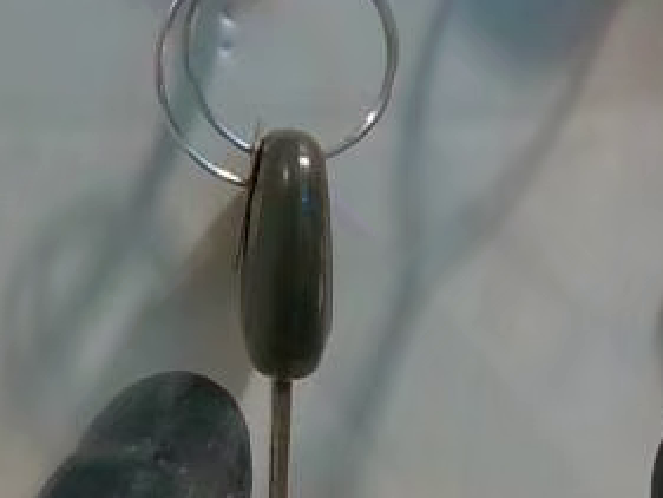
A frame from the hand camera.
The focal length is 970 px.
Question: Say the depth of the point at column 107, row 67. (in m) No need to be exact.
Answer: 0.14 m

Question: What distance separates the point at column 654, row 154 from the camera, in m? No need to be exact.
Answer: 0.18 m

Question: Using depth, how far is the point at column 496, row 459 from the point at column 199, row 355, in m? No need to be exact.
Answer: 0.06 m

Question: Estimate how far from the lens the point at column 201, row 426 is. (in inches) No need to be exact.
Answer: 4 in

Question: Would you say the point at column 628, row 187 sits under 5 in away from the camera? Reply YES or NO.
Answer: NO

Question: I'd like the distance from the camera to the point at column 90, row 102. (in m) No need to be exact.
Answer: 0.14 m

